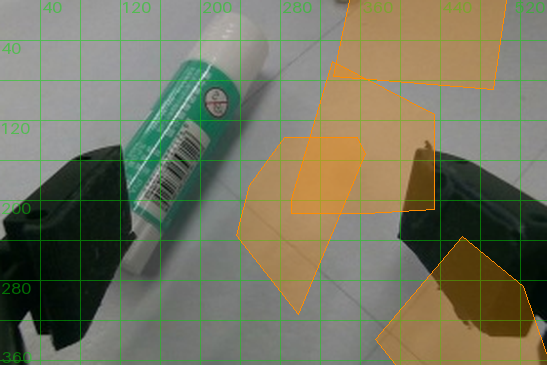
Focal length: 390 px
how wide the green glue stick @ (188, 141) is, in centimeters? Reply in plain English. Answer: The green glue stick @ (188, 141): about 2.3cm.
